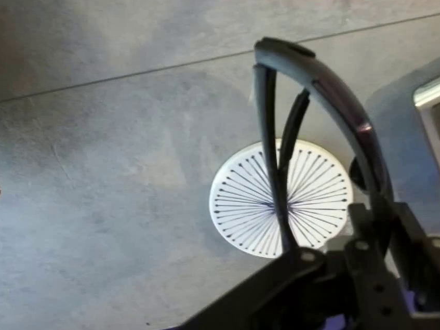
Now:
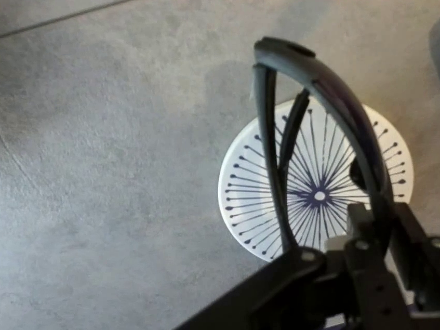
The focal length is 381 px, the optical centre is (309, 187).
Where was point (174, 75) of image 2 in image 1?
[184, 119]
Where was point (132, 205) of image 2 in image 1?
[144, 204]
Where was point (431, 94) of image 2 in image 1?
hidden
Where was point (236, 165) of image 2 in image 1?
[223, 182]
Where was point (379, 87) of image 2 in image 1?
[329, 135]
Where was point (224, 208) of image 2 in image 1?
[213, 211]
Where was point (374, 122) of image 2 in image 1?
[324, 159]
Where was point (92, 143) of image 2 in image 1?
[120, 161]
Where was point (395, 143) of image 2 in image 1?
[339, 174]
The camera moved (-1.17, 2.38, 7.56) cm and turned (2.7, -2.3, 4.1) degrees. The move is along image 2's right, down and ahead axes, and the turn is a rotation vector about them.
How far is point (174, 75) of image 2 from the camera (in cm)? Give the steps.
In image 1: (184, 119)
Lens distortion: small
Corrected for the turn = (184, 119) rotated by (-2.7, 2.3, -4.1) degrees = (198, 146)
Disparity in y = 146 - 75 = 71 px
Pixels from centre = 146 - 187 = -41 px
Depth = (focal length * move down - pixels from centre * move ahead) / disparity = (381 * 2.38 - (-41) * 7.56) / 71 = (906.78 - (-309.96)) / 71 = 1216.74 / 71 = 17.1 cm
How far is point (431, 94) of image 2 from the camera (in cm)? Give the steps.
In image 1: hidden, so can't triangulate
Depth by eye ≈ 19.0 cm
